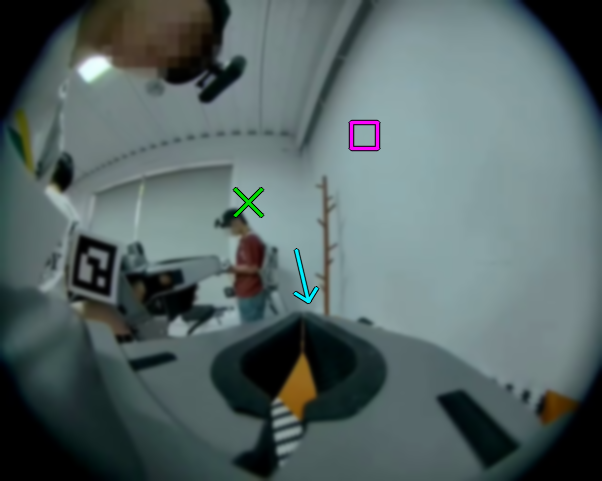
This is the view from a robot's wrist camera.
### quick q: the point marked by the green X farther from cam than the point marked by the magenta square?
Yes.

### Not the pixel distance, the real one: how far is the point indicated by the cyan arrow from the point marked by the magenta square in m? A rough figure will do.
1.9m.

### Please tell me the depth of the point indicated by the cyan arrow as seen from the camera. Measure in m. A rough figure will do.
1.8m.

